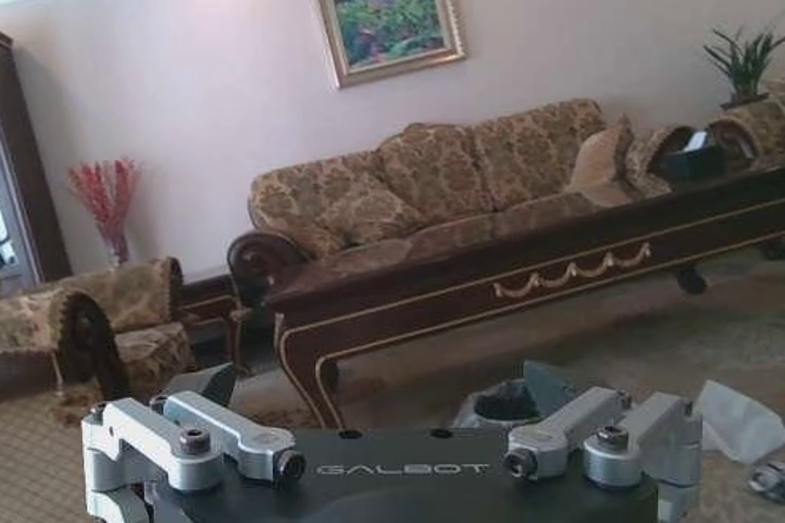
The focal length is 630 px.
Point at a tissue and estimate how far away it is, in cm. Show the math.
Location: (735, 417)
Edges: (727, 457), (753, 399)
Apparent size = √((753 - 727)² + (457 - 399)²) = 64 px
Physical size ≈ 13.1 cm
Depth = focal length × physical size / apparent size = 630 × 13.1 / 64 = 129.0 cm
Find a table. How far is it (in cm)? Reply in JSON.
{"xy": [554, 262], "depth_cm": 172.5}
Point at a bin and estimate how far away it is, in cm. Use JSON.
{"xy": [505, 404], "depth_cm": 130.2}
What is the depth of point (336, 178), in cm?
345.5
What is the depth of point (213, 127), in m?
3.70
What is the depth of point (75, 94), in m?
3.64
